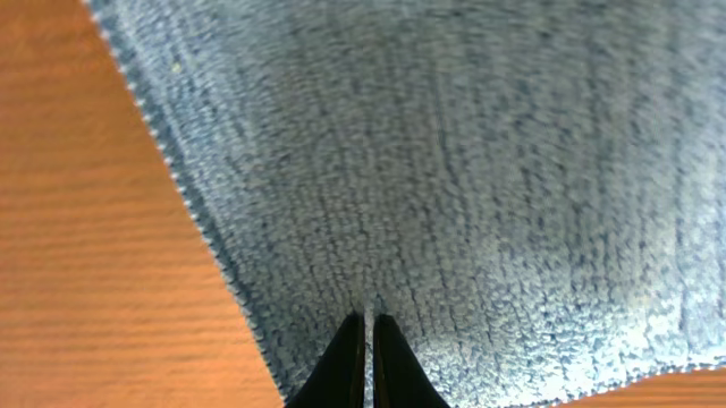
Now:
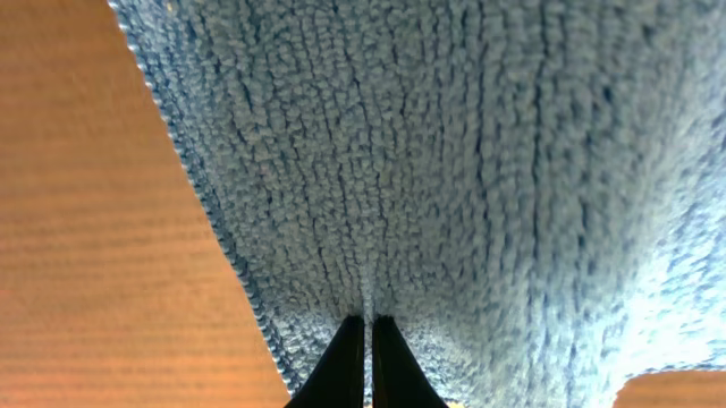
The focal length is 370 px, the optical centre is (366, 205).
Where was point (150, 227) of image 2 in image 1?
[101, 338]
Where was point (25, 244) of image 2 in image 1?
[0, 346]
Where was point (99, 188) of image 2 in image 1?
[65, 308]
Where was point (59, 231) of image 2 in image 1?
[29, 338]
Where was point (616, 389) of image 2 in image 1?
out of view
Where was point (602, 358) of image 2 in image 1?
out of view
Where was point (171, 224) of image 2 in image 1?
[118, 337]
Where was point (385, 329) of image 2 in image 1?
on the gripper
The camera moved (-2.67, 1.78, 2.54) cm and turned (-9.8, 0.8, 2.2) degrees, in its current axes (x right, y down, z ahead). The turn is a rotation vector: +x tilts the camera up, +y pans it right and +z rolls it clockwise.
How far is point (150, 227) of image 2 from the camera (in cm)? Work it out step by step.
In image 1: (101, 338)
Lens distortion: small
Corrected for the turn = (101, 338) rotated by (9.8, -0.8, -2.2) degrees = (110, 281)
Disparity in y = 281 - 227 = 54 px
Pixels from centre = 281 - 205 = 76 px
Depth = (focal length × move down - pixels from centre × move ahead) / disparity = (370 × 1.78 - 76 × 2.54) / 54 = (658.6 - 193.04) / 54 = 465.56 / 54 = 8.6 cm
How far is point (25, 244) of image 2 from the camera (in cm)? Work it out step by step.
In image 1: (0, 346)
Lens distortion: small
Corrected for the turn = (0, 346) rotated by (9.8, -0.8, -2.2) degrees = (13, 292)
Disparity in y = 292 - 244 = 48 px
Pixels from centre = 292 - 205 = 87 px
Depth = (focal length × move down - pixels from centre × move ahead) / disparity = (370 × 1.78 - 87 × 2.54) / 48 = (658.6 - 220.98) / 48 = 437.62 / 48 = 9.1 cm
